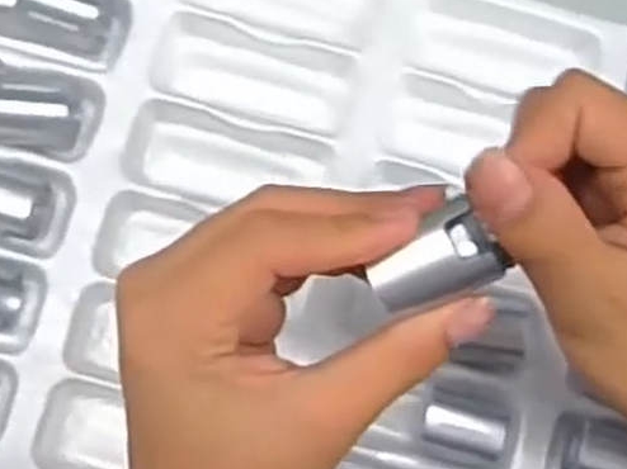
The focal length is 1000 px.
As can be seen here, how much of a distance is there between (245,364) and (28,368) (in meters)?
0.17

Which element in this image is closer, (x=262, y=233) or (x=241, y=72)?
(x=262, y=233)

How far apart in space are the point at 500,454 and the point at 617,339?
155 millimetres

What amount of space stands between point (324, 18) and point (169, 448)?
25.0 centimetres

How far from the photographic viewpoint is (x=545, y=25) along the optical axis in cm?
47.7

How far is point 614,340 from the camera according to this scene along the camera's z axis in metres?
0.29

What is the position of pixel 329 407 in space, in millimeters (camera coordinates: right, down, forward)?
(5, 51, 295)

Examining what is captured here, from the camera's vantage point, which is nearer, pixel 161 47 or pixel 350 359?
pixel 350 359

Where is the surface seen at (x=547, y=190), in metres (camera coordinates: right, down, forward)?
(0.063, -0.012, 0.267)

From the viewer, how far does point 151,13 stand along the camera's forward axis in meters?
0.47

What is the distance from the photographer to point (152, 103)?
0.47 metres

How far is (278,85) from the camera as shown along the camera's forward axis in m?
0.47

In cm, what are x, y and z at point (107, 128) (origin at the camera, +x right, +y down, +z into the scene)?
(-9.3, -4.8, 45.5)

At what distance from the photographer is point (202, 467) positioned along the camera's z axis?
29.5 cm

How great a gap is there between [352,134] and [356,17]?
0.187 feet

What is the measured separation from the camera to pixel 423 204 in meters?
0.29

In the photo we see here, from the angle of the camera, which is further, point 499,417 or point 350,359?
point 499,417

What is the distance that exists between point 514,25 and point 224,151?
0.15 metres

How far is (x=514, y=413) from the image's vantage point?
439 mm

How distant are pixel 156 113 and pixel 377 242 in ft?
0.71

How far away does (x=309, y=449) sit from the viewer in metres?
0.30

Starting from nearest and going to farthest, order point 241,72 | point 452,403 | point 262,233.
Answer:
point 262,233 < point 452,403 < point 241,72

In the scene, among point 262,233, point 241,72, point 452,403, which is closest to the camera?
point 262,233
